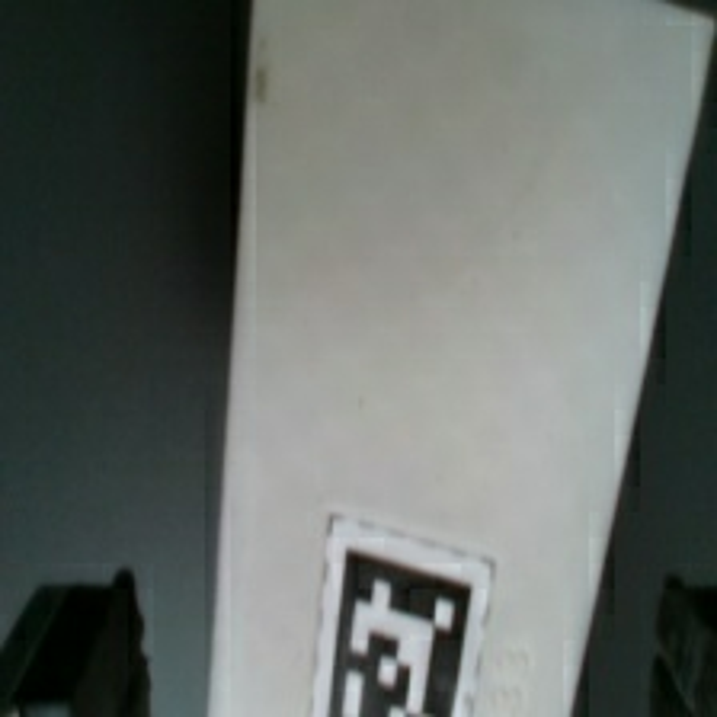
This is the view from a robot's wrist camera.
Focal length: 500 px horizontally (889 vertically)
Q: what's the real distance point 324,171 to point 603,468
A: 5 cm.
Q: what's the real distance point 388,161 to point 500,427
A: 3 cm.
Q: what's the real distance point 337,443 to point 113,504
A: 6 cm.
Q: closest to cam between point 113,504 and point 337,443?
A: Point 337,443.
